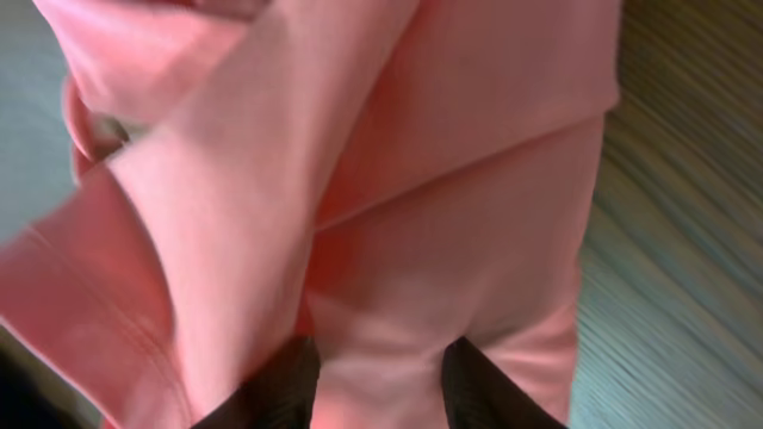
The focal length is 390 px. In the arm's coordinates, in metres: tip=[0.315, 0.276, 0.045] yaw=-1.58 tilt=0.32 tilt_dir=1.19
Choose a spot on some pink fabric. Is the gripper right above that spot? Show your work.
Pink fabric: pixel (359, 168)
Spot straight below the gripper: (408, 292)
Offset right in the picture ≈ -0.019 m
Offset up in the picture ≈ 0.038 m
Picture right, in the arm's axes = (cos(yaw), sin(yaw)) = (cos(-1.58), sin(-1.58)) = (-0.009, -1.000)
Picture up, in the arm's axes = (-sin(yaw), cos(yaw)) = (1.000, -0.009)
Move = offset right · picture right + offset up · picture up = -0.019 · (-0.009, -1.000) + 0.038 · (1.000, -0.009) = (0.038, 0.019) m
Target = tip + move = (0.315, 0.276) + (0.038, 0.019) = (0.353, 0.295) m
Length of the move = √(0.038² + 0.019²) = 0.042 m
Lined up (within 0.02 m)? 0.042 ≥ 0.02, so no
